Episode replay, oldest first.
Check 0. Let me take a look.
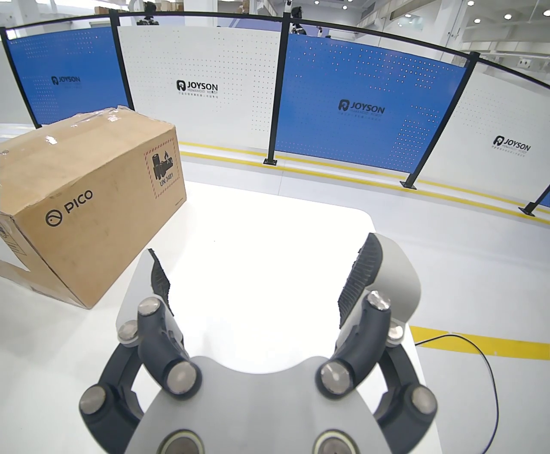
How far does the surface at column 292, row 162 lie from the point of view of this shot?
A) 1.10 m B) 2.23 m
B
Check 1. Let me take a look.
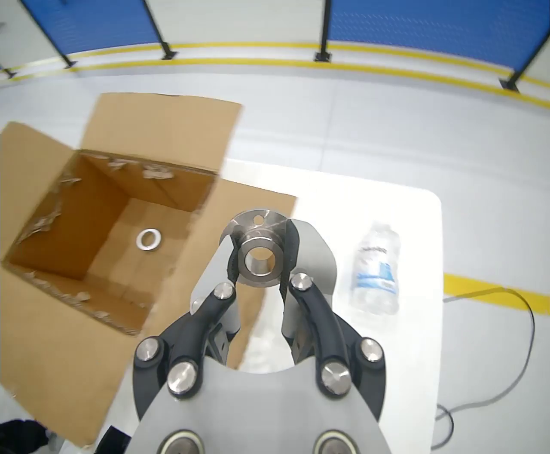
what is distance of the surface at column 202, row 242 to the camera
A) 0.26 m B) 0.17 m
A
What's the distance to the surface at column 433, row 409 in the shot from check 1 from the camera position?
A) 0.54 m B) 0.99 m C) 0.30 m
C
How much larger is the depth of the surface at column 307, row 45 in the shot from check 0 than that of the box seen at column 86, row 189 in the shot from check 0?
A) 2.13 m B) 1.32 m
B
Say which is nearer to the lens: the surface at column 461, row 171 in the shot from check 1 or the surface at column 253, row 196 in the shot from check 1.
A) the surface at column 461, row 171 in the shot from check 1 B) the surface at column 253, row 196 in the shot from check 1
B
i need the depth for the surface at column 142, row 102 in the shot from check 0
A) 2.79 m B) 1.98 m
B
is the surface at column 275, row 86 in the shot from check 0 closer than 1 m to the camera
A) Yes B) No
B
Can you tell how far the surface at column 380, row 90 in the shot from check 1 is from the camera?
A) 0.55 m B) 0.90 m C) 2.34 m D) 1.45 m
D
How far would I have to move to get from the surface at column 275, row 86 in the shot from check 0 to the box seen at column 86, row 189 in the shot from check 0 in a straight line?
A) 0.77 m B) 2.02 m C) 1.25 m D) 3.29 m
B
